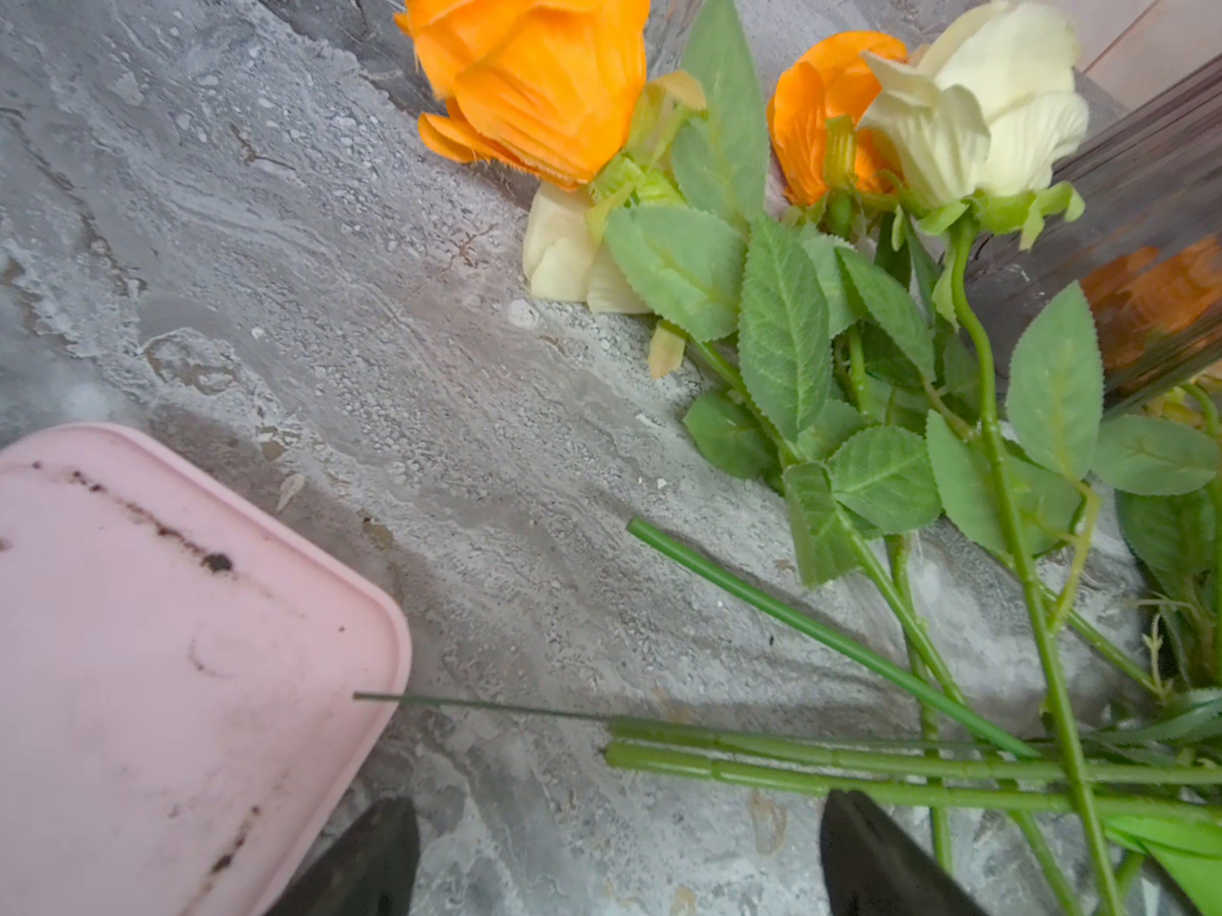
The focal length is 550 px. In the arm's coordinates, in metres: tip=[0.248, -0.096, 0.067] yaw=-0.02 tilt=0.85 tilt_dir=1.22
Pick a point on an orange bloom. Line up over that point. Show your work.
Orange bloom: pixel (537, 69)
Going straight down, the gripper lands at: (547, 772)
Error right in the image ≈ -0.024 m
Error up in the image ≈ 0.139 m
Image right, in the arm's axes = (cos(yaw), sin(yaw)) = (cos(-0.02), sin(-0.02)) = (1.000, -0.020)
Image up, in the arm's axes = (-sin(yaw), cos(yaw)) = (0.020, 1.000)
Move = error right * image right + error up * image up = -0.024 * (1.000, -0.020) + 0.139 * (0.020, 1.000) = (-0.021, 0.139) m
Target = tip + move = (0.248, -0.096) + (-0.021, 0.139) = (0.227, 0.043) m
Distance to move = sqrt((-0.021)^2 + 0.139^2) = 0.141 m
Already lined up (within 0.02 m)? 0.141 >= 0.02, so no
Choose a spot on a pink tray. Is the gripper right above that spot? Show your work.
Pink tray: pixel (112, 651)
Going straight down, the gripper lands at: (547, 772)
Error right in the image ≈ -0.089 m
Error up in the image ≈ 0.025 m
Image right, in the arm's axes = (cos(yaw), sin(yaw)) = (cos(-0.02), sin(-0.02)) = (1.000, -0.020)
Image up, in the arm's axes = (-sin(yaw), cos(yaw)) = (0.020, 1.000)
Move = error right * image right + error up * image up = -0.089 * (1.000, -0.020) + 0.025 * (0.020, 1.000) = (-0.088, 0.027) m
Target = tip + move = (0.248, -0.096) + (-0.088, 0.027) = (0.160, -0.069) m
Distance to move = sqrt((-0.088)^2 + 0.027^2) = 0.092 m
Lined up (within 0.02 m)? 0.092 >= 0.02, so no
